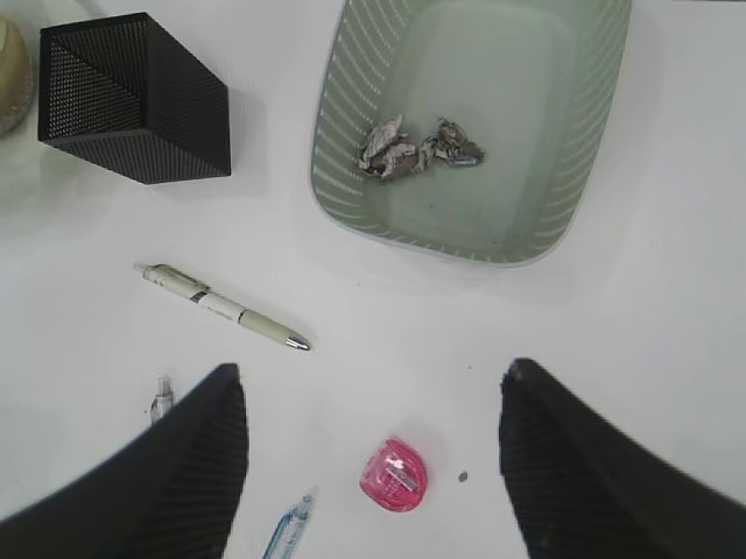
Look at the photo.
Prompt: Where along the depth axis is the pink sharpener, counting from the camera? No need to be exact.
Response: 369 millimeters

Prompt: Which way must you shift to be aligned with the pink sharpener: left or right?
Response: right

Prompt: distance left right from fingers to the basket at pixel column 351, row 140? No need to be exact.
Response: left 7 millimeters

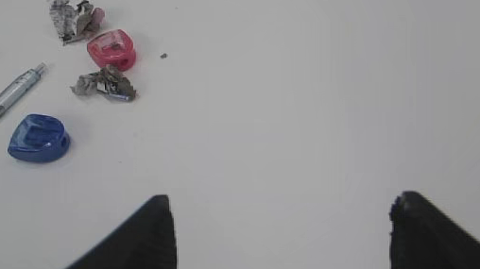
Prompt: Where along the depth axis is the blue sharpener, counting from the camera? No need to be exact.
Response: 365 millimeters

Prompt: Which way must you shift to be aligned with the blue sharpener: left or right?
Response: left

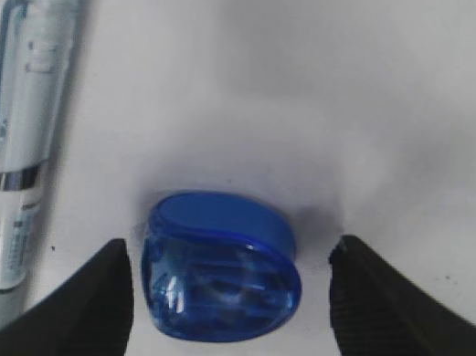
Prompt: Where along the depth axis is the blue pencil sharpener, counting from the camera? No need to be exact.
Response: 109 millimeters

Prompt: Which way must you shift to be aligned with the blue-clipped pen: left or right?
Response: left

